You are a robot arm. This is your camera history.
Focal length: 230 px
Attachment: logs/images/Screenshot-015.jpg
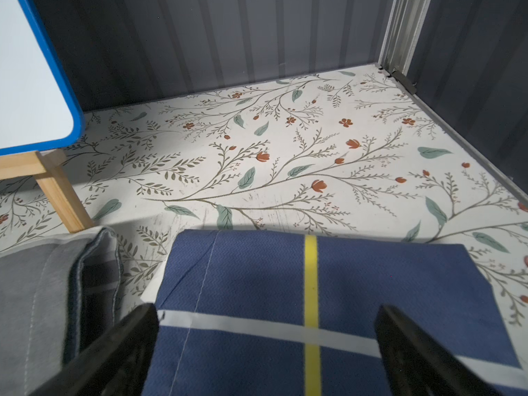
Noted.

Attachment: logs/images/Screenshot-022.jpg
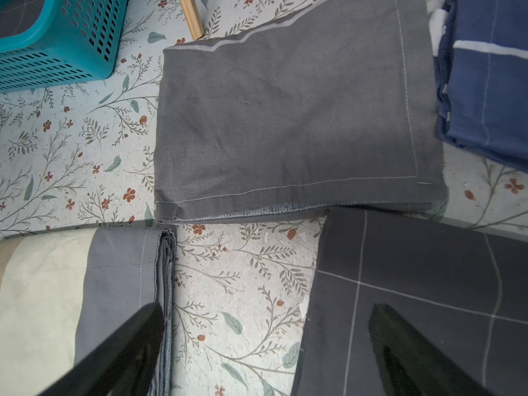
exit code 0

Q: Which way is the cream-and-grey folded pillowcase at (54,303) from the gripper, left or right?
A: Left.
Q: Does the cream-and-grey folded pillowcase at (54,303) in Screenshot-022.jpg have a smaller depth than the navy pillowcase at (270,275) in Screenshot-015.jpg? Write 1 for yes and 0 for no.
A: 0
